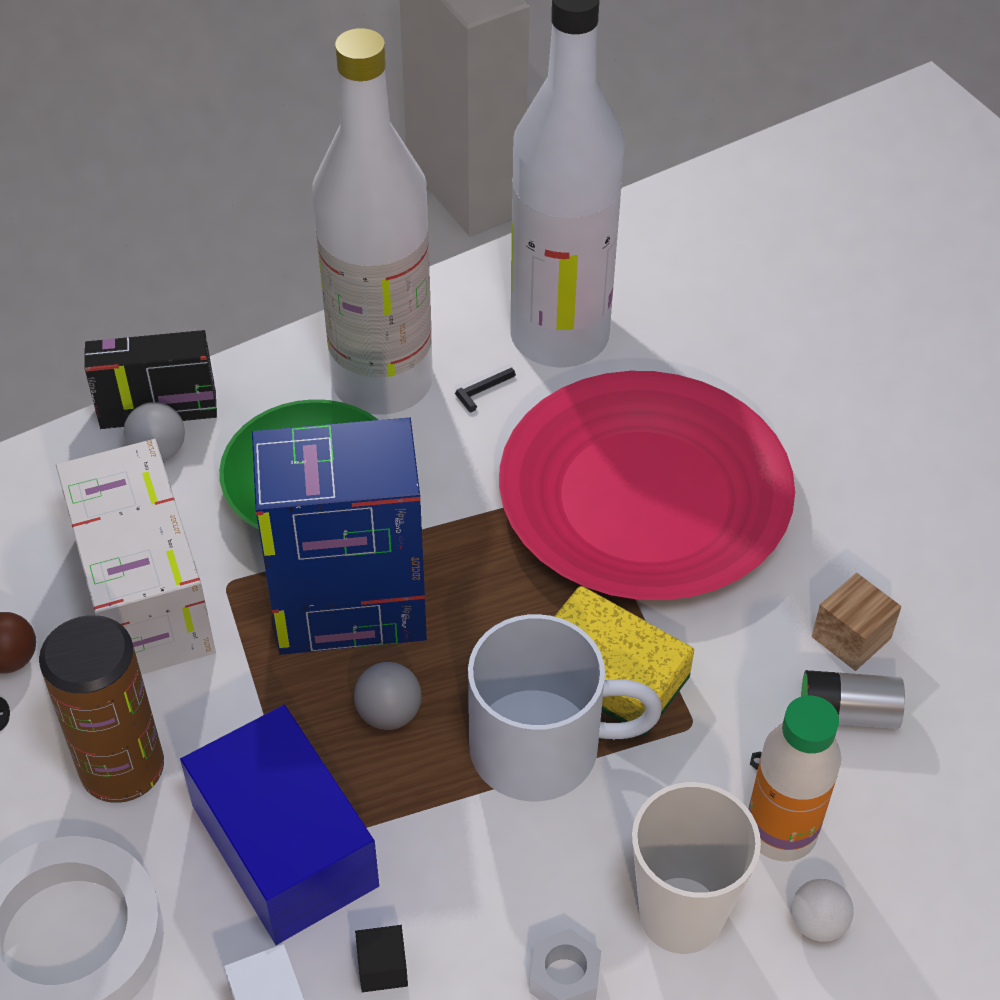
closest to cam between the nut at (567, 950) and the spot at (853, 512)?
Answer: nut at (567, 950)
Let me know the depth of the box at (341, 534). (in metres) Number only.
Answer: 1.069
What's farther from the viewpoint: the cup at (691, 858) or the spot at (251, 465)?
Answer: spot at (251, 465)
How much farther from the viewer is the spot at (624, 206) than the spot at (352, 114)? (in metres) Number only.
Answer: 0.328
